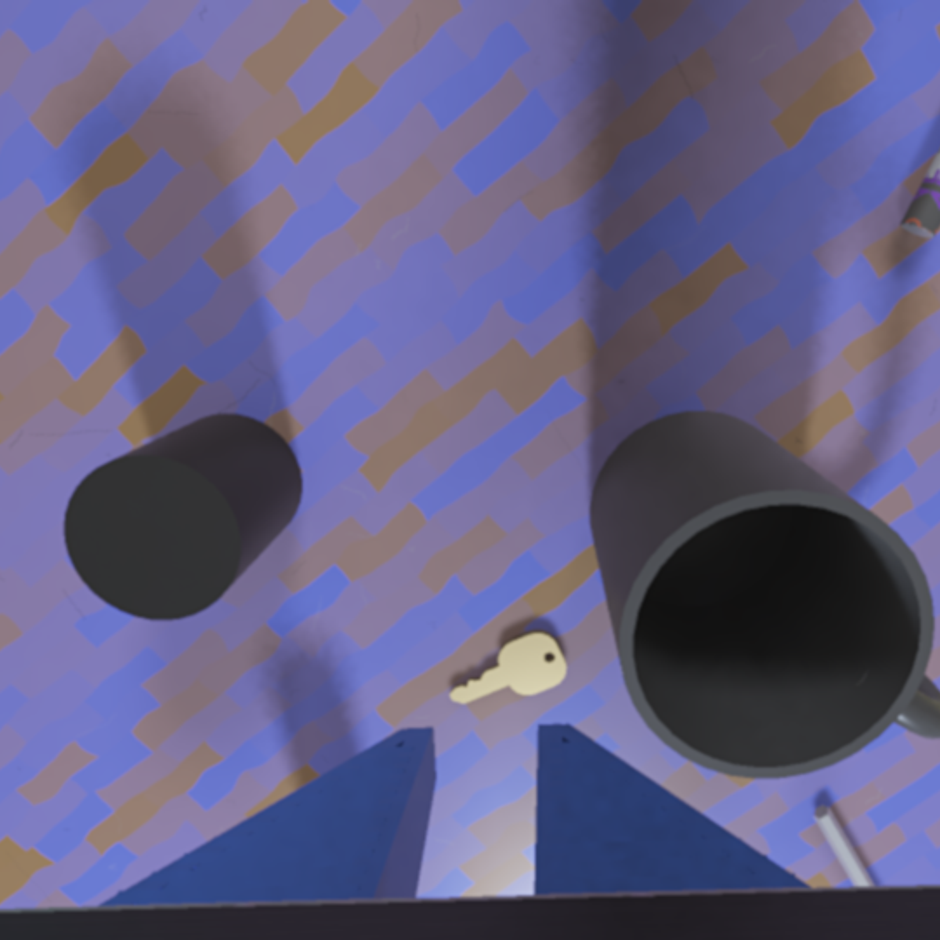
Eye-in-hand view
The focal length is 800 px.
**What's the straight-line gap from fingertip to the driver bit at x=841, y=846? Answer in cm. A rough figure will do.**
23cm.

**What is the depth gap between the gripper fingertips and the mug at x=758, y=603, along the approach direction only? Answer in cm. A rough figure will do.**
13cm.

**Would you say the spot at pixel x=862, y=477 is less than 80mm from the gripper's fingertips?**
No.

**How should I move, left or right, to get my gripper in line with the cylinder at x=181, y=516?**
Left.

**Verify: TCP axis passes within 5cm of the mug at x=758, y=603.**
No.

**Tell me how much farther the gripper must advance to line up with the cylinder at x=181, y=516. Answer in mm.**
89mm.

